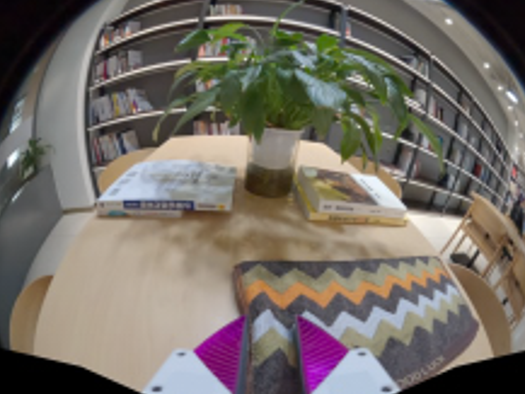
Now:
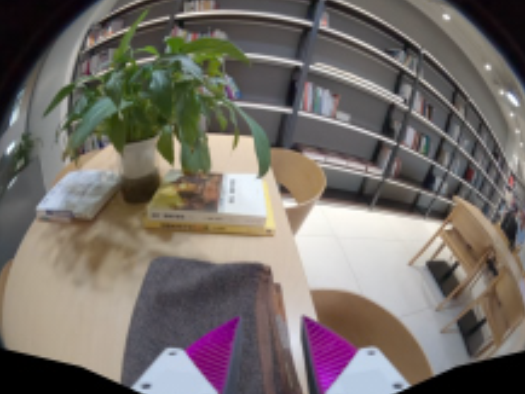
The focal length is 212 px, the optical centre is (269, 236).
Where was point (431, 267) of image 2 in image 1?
[455, 259]
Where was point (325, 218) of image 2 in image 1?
hidden
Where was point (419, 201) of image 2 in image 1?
[435, 199]
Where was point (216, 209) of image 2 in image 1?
[375, 202]
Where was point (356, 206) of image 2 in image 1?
hidden
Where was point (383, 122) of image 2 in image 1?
[402, 125]
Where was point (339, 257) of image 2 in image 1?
hidden
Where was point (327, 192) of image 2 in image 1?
hidden
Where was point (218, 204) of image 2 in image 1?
[373, 198]
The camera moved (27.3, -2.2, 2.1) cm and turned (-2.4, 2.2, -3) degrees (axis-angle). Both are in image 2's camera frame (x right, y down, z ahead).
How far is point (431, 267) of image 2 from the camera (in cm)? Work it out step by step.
Same point in image 1: (455, 259)
Lens distortion: too large to triangulate
Depth ≈ 152.9 cm
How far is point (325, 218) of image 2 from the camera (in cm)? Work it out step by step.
Same point in image 1: hidden, so can't triangulate
Depth ≈ 185.3 cm
